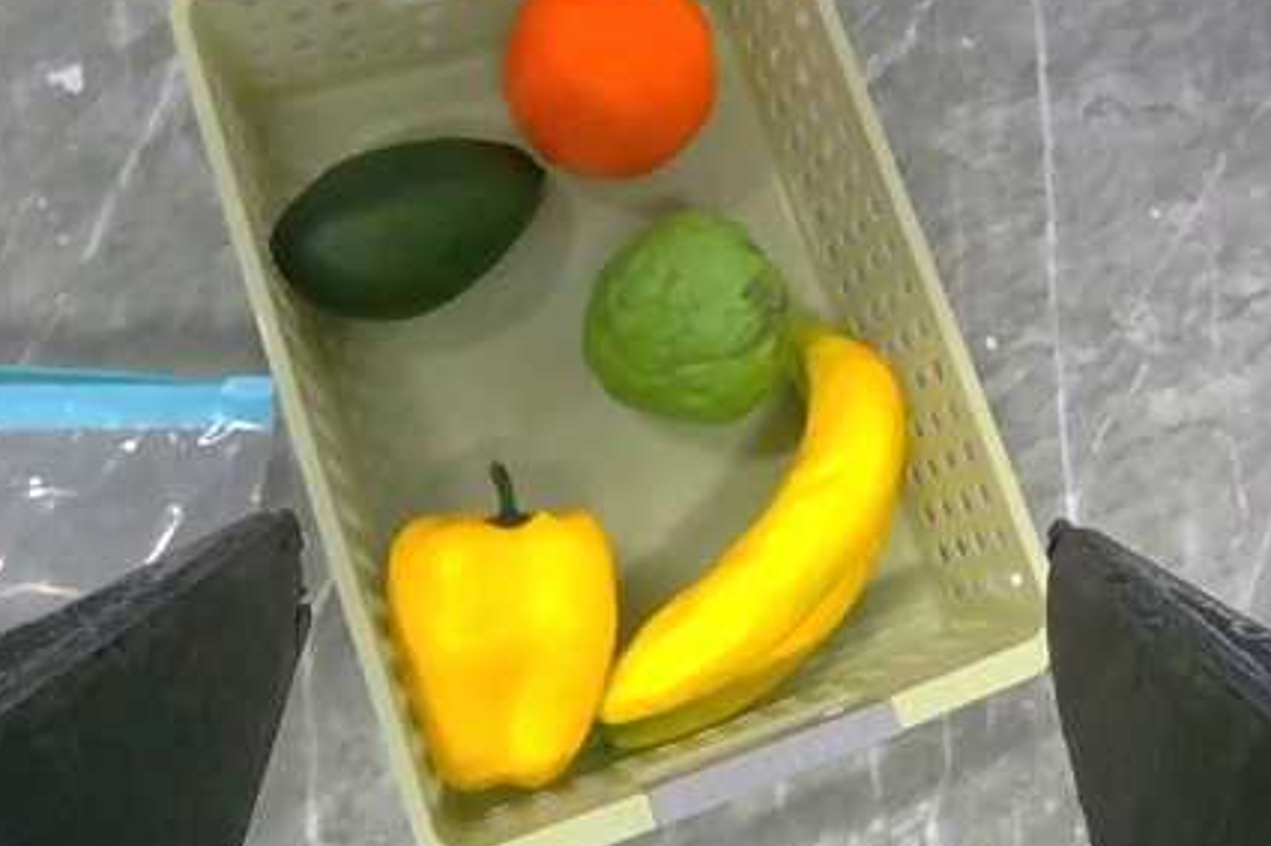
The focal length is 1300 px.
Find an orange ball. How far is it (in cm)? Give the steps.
Location: (614, 43)
Edge pixels: (503, 68), (716, 68)
Apparent span = 716 - 503 = 213 px
True span ≈ 7.3 cm
Distance = focal length × true span / apparent span = 1300 × 7.3 / 213 = 44.6 cm
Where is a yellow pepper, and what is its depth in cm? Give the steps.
Location: (497, 581)
Edge pixels: (396, 634), (614, 619)
Apparent span = √((614 - 396)² + (634 - 619)²) = 219 px
True span ≈ 6.6 cm
Distance = focal length × true span / apparent span = 1300 × 6.6 / 219 = 39.2 cm
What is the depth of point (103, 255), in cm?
45.7
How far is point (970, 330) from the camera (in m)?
0.518
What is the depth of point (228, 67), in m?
0.442
